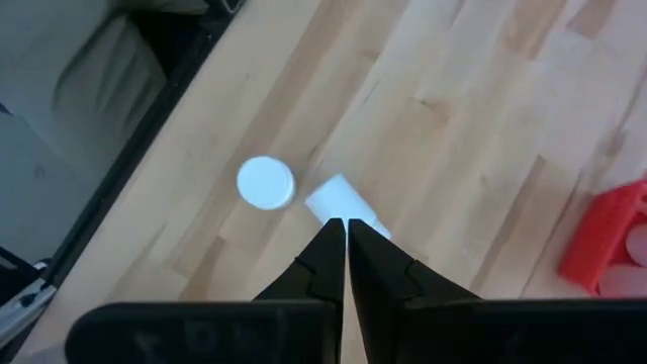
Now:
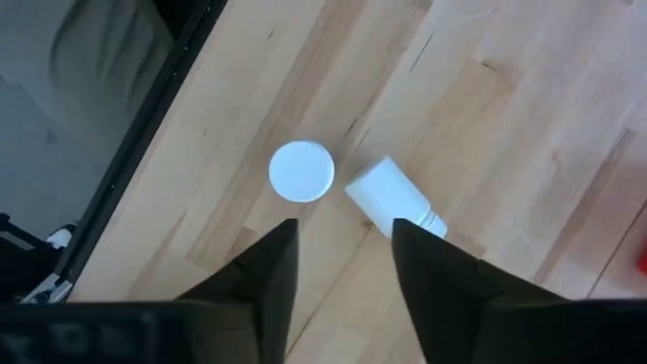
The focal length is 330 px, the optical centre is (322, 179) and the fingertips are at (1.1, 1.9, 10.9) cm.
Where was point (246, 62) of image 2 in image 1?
[226, 96]
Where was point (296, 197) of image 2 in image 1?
[261, 204]
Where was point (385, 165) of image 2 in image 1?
[337, 180]
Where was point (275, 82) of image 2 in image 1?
[250, 113]
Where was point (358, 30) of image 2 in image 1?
[319, 74]
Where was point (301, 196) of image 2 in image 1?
[265, 203]
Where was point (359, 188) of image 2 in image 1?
[316, 200]
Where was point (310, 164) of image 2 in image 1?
[272, 174]
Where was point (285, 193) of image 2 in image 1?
[250, 197]
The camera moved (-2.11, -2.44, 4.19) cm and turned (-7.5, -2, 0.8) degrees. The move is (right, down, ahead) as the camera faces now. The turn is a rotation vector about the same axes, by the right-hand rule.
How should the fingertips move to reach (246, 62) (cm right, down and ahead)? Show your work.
Same point in image 1: (226, 96)
Lens distortion: small
Corrected for the turn = (226, 96) rotated by (7.5, 2, -0.8) degrees = (233, 51)
Disparity in x = 233 - 246 = -13 px
Pixels from centre = 233 - 322 = -89 px
Depth = (focal length * move right - pixels from centre * move ahead) / disparity = (330 * (-2.11) - (-89) * 4.19) / (-13) = (-696.3 - (-372.91)) / (-13) = -323.39 / (-13) = 24.9 cm
Right of the camera = (x - centre x) * depth / focal length = (246 - 322) * 24.9 / 330 = -5.7 cm
Down from the camera = (y - centre y) * depth / focal length = (62 - 179) * 24.9 / 330 = -8.8 cm
Offset = (right, down, depth) - fingertips = (-5.7, -8.8, 24.9) - (1.1, 1.9, 10.9) = (-6.8, -10.7, 14.0) cm
Between the fingers? no
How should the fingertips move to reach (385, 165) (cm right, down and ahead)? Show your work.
Same point in image 1: (337, 180)
Lens distortion: small
Corrected for the turn = (337, 180) rotated by (7.5, 2, -0.8) degrees = (348, 136)
Disparity in x = 348 - 385 = -37 px
Pixels from centre = 348 - 322 = 26 px
Depth = (focal length * move right - pixels from centre * move ahead) / disparity = (330 * (-2.11) - 26 * 4.19) / (-37) = (-696.3 - 108.94) / (-37) = -805.24 / (-37) = 21.8 cm
Right of the camera = (x - centre x) * depth / focal length = (385 - 322) * 21.8 / 330 = 4.2 cm
Down from the camera = (y - centre y) * depth / focal length = (165 - 179) * 21.8 / 330 = -0.9 cm
Offset = (right, down, depth) - fingertips = (4.2, -0.9, 21.8) - (1.1, 1.9, 10.9) = (3.1, -2.8, 10.9) cm
Between the fingers? no
